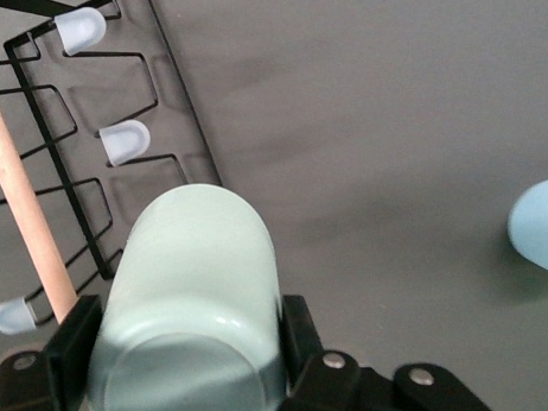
Along the camera's viewing axis, the pale blue-tipped peg near (81, 27) is 0.236m out.
The breadth of the pale blue-tipped peg near (81, 27) is about 0.024m.
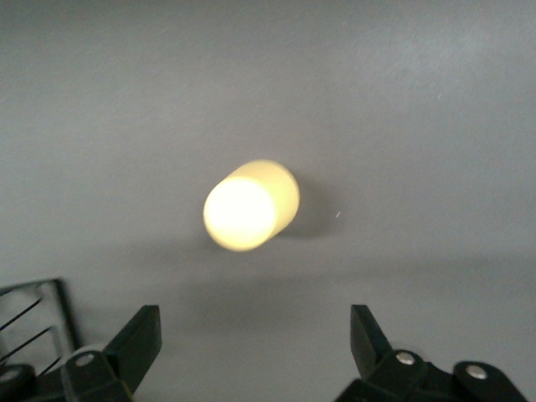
Along the camera's viewing axis, the yellow cup is 0.246m out.
The breadth of the yellow cup is about 0.059m.
